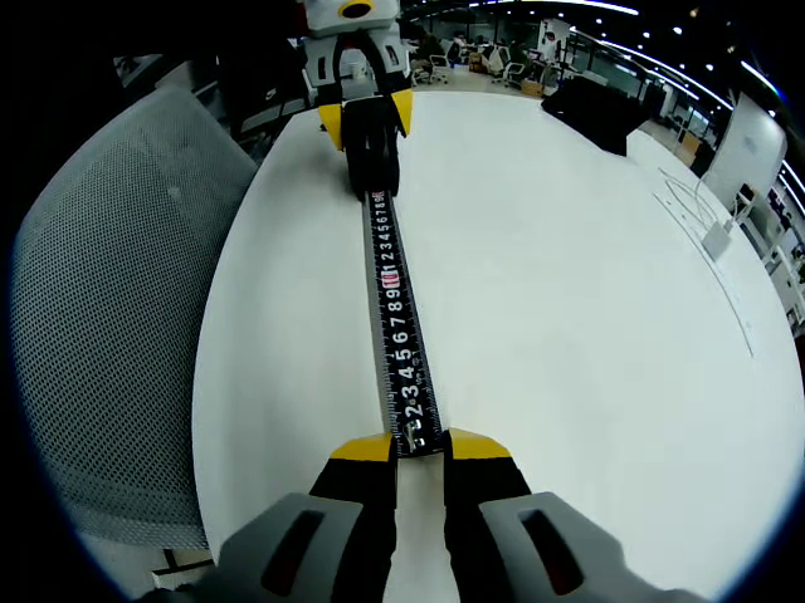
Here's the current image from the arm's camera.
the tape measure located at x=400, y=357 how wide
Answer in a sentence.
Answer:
A gripper closing on the tape measure located at x=400, y=357 needs an opening of about 23 mm.
